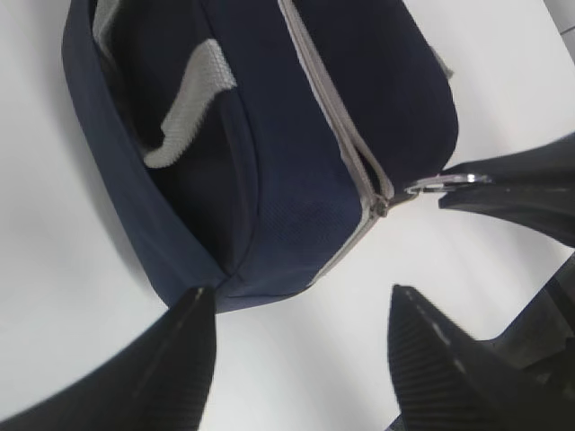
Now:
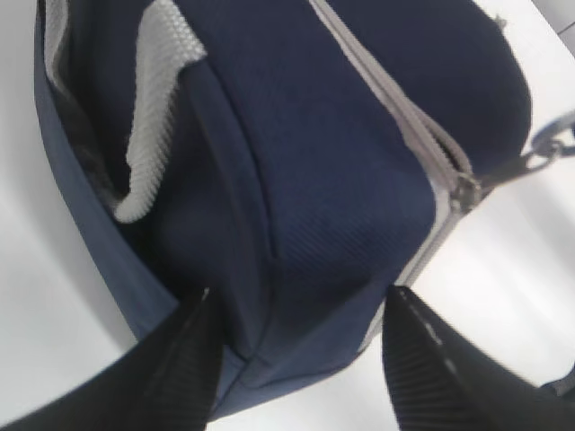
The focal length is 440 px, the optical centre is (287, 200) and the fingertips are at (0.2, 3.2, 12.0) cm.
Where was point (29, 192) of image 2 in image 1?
[44, 106]
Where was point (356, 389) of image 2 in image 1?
[301, 312]
